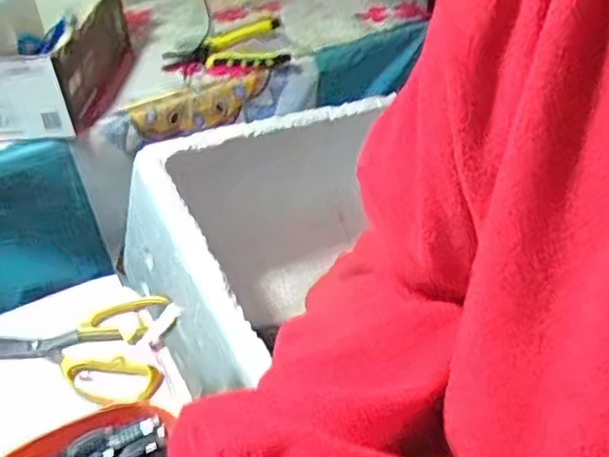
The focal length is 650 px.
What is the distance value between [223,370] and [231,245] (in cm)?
18.4

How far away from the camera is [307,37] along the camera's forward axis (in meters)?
0.854

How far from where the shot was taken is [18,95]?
2.205 feet

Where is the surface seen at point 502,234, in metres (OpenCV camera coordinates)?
(0.074, 0.003, 0.246)

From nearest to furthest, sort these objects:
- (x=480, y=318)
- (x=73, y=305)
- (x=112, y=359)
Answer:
(x=480, y=318) → (x=112, y=359) → (x=73, y=305)

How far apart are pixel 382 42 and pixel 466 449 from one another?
2.281 feet

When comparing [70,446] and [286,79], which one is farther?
[286,79]

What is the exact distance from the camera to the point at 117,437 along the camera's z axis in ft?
1.292

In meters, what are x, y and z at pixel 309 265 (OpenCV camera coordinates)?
(0.007, 0.050, 0.883)

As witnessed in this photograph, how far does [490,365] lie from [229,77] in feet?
2.016

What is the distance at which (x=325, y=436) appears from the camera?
27.1 centimetres

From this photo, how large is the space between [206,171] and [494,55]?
1.580 feet

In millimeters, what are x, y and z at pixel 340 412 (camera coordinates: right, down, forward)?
(16, 81, 283)

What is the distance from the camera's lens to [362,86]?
35.11 inches

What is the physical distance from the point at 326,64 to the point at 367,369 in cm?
60.5

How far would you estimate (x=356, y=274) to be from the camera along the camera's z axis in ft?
1.236

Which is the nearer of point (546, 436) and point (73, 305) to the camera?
point (546, 436)

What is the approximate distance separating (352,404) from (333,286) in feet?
0.353

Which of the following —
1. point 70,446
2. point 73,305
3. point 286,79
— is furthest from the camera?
point 286,79

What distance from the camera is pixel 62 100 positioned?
66.3 centimetres

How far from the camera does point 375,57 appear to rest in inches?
34.84

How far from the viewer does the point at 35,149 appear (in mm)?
715

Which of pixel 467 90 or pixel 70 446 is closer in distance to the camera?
pixel 467 90
